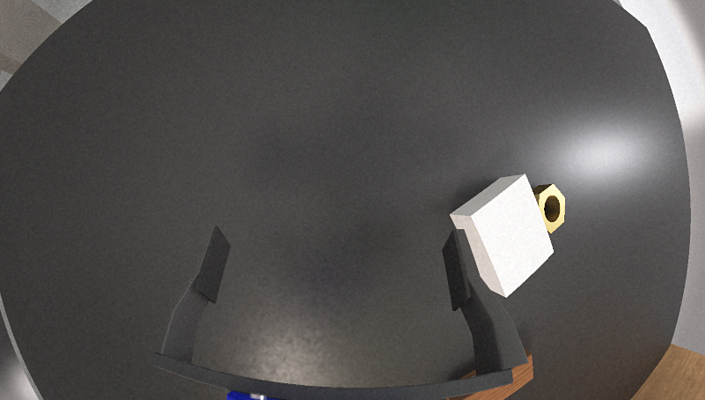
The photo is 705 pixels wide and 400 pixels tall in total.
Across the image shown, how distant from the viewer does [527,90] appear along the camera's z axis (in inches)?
8.11

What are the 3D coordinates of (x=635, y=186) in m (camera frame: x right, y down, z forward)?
(0.431, -0.021, 0.227)

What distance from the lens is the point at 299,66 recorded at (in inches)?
7.33

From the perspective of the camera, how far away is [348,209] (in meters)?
0.188

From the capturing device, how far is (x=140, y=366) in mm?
165

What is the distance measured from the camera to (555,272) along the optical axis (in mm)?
206

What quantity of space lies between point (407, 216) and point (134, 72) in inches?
11.52

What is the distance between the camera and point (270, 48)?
0.184 metres

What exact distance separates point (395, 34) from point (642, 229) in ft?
1.567

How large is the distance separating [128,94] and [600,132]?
53.8cm

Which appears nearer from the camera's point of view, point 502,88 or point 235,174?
point 235,174

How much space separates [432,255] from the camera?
7.60 inches

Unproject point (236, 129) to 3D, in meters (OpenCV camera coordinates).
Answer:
(-0.089, -0.054, 0.181)

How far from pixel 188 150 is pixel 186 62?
0.084 meters

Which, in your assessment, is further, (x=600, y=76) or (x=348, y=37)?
(x=600, y=76)

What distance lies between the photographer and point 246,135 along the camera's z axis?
7.16 inches

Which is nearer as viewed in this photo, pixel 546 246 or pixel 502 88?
pixel 546 246
